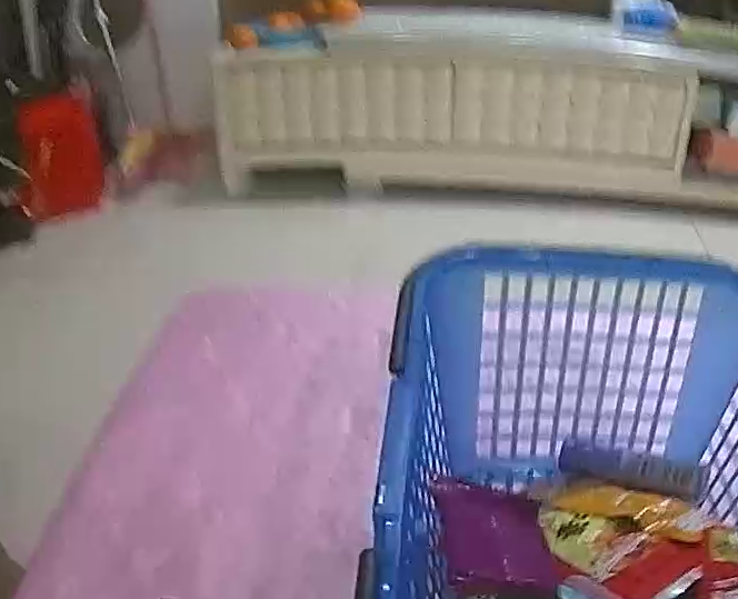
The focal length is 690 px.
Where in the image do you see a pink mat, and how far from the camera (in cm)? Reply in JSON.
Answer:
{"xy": [217, 460], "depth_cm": 39.3}

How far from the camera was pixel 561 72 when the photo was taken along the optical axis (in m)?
1.446

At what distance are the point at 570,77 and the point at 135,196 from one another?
1189 millimetres

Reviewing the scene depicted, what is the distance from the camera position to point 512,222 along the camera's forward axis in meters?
1.540

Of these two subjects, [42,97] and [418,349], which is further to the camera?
[42,97]

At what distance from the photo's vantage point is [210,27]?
183.6 centimetres

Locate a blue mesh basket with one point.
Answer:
[572, 266]

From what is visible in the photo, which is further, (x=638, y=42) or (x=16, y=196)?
(x=16, y=196)

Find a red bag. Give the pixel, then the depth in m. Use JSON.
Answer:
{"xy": [61, 155], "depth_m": 1.683}

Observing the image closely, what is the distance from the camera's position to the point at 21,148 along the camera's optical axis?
1.604 m

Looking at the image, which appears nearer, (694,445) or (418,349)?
(418,349)

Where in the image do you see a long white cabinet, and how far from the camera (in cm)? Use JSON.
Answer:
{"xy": [484, 105], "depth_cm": 152.6}

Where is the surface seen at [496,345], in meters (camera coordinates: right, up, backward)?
(0.064, -0.023, -0.340)

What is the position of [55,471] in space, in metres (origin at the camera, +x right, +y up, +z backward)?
(-0.529, -0.259, -1.018)

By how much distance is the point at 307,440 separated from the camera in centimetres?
40.2

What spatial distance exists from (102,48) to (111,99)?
0.528ft

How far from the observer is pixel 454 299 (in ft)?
1.060

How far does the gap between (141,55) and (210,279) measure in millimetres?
895

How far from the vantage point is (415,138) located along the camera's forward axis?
1.599 meters

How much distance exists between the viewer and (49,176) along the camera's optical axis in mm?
1693

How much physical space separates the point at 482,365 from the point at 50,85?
1726 millimetres
